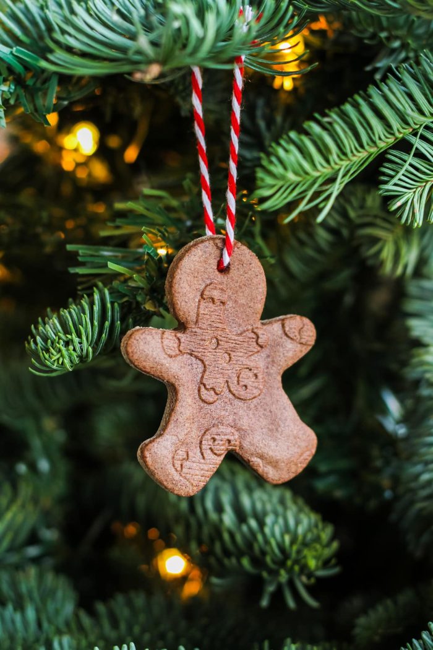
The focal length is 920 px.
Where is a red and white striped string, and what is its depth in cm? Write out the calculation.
Position in the image: (234, 151)
Edge pixels: (218, 268), (241, 10)
Apparent size = √((241 − 218)² + (268 − 10)²) = 259 px
Physical size ≈ 8.1 cm
Depth = focal length × physical size ÷ apparent size = 920 × 8.1 ÷ 259 = 28.8 cm
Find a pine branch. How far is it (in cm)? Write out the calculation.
Position in the image: (127, 283)
Edge pixels: (38, 372), (197, 193)
Apparent size = √((197 − 38)² + (372 − 193)²) = 239 px
Physical size ≈ 7.9 cm
Depth = focal length × physical size ÷ apparent size = 920 × 7.9 ÷ 239 = 30.4 cm
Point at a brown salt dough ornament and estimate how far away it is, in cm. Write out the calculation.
Position in the image: (221, 372)
Edge pixels: (205, 483), (213, 236)
Apparent size = √((213 − 205)² + (483 − 236)²) = 247 px
Physical size ≈ 8.1 cm
Depth = focal length × physical size ÷ apparent size = 920 × 8.1 ÷ 247 = 30.2 cm
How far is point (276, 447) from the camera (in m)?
0.315
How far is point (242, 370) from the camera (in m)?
0.307
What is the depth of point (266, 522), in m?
0.327
